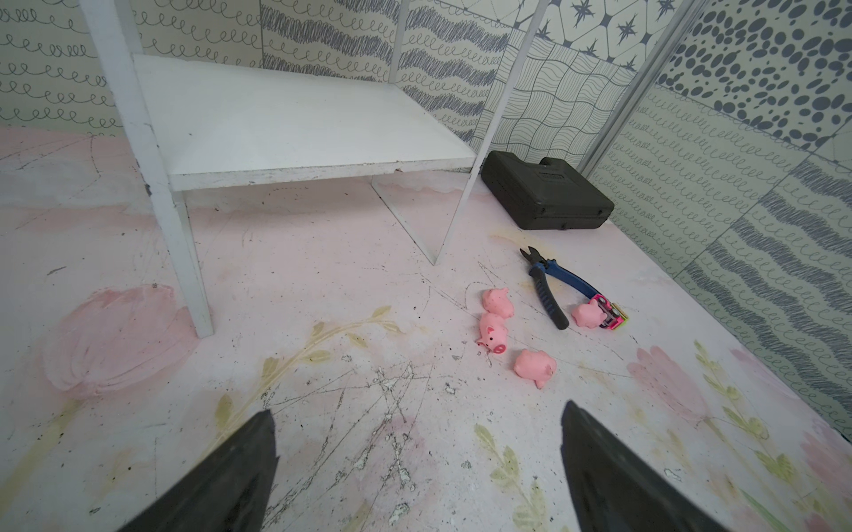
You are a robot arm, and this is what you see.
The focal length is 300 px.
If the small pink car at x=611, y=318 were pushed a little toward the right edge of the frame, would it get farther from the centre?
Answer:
yes
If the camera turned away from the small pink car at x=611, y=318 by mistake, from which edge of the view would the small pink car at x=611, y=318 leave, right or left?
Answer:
right
